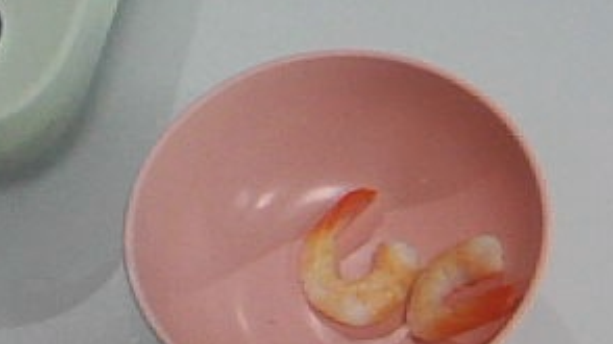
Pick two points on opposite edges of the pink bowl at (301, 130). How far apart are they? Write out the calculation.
True size: about 13.3 cm
Edges: (126, 235), (547, 235)
Size in the image = 547 - 126 = 421 px
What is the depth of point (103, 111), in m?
0.423
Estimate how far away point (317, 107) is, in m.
0.370
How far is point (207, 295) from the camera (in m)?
0.352
